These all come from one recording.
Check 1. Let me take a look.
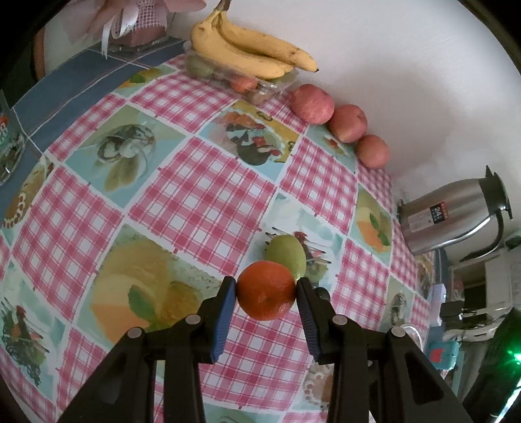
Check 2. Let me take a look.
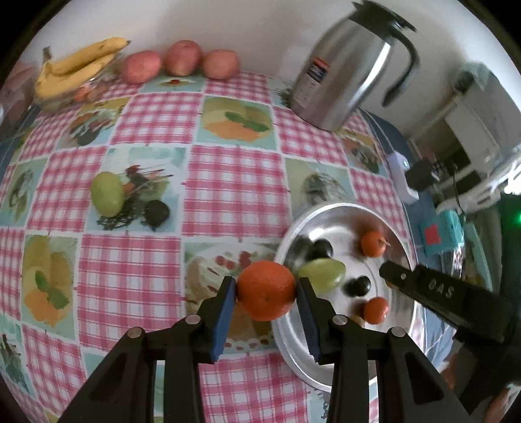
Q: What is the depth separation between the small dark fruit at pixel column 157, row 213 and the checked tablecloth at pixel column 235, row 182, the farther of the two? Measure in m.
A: That's about 0.055 m.
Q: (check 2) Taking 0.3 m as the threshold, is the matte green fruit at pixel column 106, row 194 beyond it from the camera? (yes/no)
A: No
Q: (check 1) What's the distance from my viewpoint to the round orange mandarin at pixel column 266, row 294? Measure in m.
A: About 0.106 m from the camera.
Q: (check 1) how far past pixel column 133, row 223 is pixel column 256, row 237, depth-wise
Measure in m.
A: 0.051 m farther.
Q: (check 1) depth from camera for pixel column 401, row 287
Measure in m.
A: It's about 0.301 m away.
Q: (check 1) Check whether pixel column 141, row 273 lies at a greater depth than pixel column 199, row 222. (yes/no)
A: No
